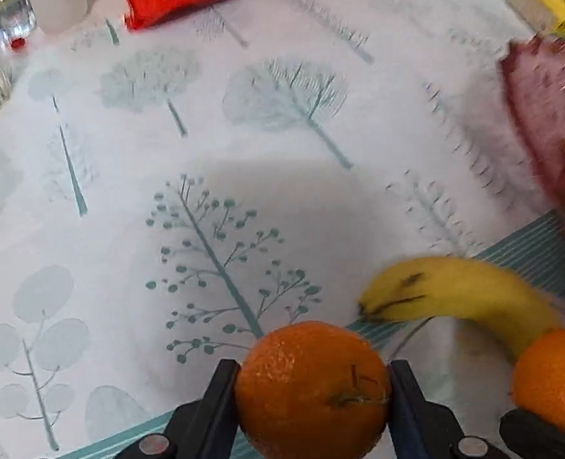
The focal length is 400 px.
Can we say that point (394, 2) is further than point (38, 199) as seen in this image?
Yes

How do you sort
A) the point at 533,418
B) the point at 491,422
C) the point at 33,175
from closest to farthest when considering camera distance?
the point at 533,418
the point at 491,422
the point at 33,175

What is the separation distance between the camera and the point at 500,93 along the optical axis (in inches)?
12.07

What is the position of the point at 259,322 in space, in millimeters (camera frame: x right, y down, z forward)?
(-12, 47, 197)

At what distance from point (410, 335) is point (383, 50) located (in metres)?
0.254

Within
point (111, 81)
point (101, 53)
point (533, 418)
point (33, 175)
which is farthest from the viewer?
point (101, 53)

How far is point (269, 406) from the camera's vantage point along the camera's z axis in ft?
0.296

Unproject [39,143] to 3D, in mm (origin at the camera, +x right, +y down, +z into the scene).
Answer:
(-187, -70, 260)

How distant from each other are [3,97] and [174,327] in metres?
0.290

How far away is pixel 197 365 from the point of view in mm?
184

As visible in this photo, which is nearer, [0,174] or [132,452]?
[132,452]

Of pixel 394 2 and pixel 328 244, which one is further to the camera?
pixel 394 2

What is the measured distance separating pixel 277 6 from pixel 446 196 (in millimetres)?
261

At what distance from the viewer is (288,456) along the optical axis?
0.089 metres

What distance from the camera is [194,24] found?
337 millimetres

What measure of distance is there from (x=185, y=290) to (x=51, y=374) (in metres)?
0.090

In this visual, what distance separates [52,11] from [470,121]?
0.428 m

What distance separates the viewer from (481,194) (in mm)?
245

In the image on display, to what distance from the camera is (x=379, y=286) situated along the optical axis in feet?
0.607

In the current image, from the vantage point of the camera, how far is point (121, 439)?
6.41 inches

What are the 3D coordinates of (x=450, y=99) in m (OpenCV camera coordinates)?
(0.136, -0.110, 0.294)

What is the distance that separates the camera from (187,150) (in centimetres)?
25.3

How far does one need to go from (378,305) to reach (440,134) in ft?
0.517
